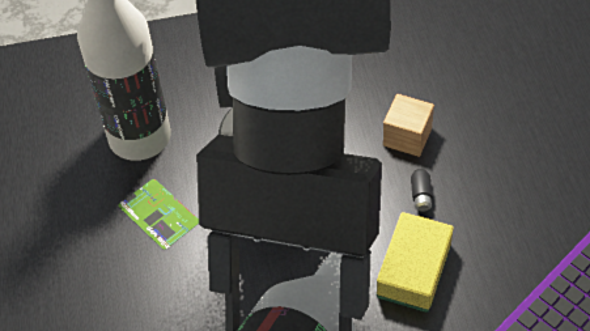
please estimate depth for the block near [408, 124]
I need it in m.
Roughly 1.27 m
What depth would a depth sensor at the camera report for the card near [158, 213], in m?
Roughly 1.27 m
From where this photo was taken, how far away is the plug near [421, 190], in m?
Roughly 1.24 m
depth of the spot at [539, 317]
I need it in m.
Roughly 1.15 m
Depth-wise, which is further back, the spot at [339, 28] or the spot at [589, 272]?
The spot at [589, 272]
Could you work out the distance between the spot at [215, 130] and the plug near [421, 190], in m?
Roughly 0.27 m
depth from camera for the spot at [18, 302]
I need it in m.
Roughly 1.21 m
